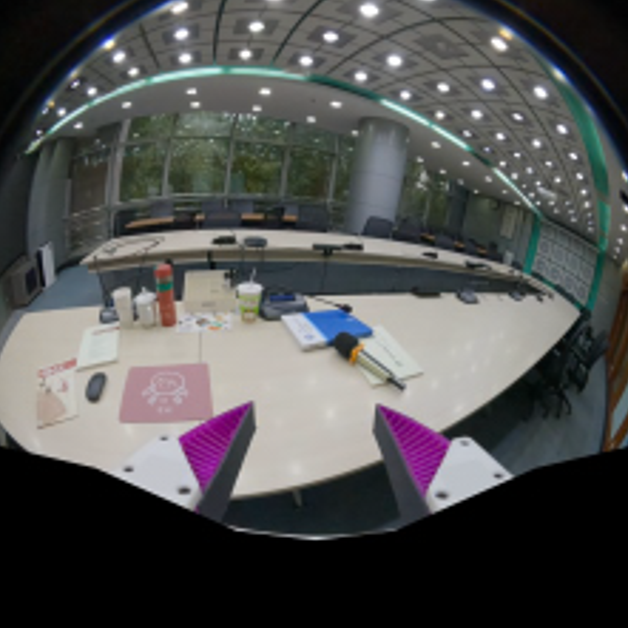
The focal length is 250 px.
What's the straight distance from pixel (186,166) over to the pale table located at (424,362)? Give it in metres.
~5.5 m
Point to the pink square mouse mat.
(163,393)
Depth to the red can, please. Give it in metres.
~0.7 m
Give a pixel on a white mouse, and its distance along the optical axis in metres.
not in the image
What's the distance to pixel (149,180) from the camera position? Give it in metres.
~3.8 m
